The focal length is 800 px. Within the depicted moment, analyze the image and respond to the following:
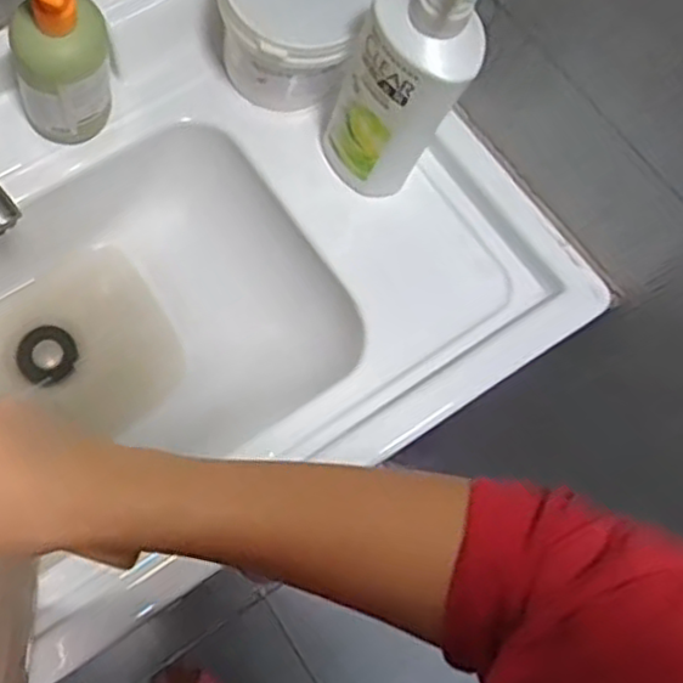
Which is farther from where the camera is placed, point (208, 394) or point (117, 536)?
point (208, 394)

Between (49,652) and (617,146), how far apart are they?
0.556 m

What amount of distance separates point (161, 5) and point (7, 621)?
19.51 inches

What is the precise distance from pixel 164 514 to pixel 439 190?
1.430 ft

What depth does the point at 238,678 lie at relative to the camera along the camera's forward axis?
1251mm

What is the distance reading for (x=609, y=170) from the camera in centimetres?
62.0

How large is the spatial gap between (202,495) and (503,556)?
12.7 centimetres

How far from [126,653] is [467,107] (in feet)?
3.202

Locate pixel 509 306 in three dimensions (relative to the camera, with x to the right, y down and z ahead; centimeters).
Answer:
(13.1, -3.1, 69.2)

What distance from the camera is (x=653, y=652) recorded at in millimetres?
294

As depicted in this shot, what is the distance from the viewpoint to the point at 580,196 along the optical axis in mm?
660

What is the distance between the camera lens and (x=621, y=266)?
0.673 metres

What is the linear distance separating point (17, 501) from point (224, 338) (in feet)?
1.343

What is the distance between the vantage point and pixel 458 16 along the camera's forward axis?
518 millimetres

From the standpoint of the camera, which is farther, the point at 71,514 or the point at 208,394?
the point at 208,394

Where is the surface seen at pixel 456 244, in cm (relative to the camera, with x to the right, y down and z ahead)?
(9.2, -8.4, 70.5)

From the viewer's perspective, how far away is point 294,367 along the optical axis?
2.368 feet

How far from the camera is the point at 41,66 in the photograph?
0.545 metres

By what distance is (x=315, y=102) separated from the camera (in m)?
0.698

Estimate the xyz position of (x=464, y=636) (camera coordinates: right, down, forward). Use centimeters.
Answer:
(4.6, 11.6, 35.0)
